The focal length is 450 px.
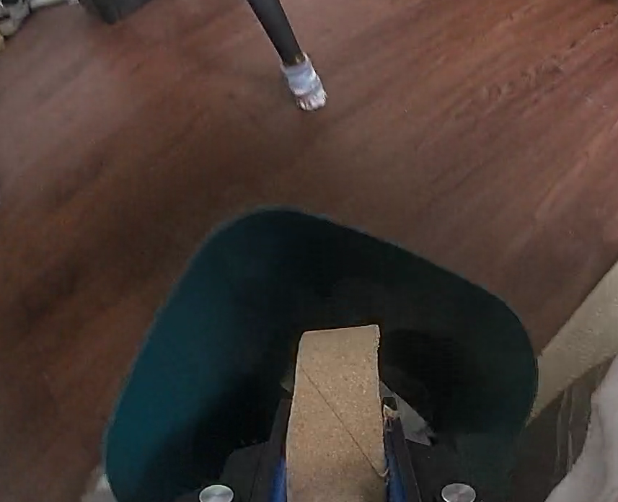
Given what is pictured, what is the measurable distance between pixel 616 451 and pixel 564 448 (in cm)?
27.6

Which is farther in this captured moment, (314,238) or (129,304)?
(129,304)

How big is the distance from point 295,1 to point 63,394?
82.9cm

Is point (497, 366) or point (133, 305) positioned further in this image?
point (133, 305)

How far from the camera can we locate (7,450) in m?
0.530

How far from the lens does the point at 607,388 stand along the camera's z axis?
4.60 inches

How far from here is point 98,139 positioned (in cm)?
73.0

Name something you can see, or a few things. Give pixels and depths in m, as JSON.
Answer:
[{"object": "cork block", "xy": [335, 444], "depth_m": 0.092}]

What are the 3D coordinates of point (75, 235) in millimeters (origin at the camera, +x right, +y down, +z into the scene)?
(-382, -33, 654)

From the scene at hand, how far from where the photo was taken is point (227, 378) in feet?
1.261

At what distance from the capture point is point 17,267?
0.652 m

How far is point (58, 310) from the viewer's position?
607mm

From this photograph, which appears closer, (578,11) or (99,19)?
(578,11)

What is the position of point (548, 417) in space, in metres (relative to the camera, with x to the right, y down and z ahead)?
(0.221, 0.150, 0.345)

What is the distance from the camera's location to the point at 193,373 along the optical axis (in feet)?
1.053

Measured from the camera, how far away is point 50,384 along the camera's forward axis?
0.562 metres

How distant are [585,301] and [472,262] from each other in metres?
0.163

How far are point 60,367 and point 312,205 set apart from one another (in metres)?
0.441
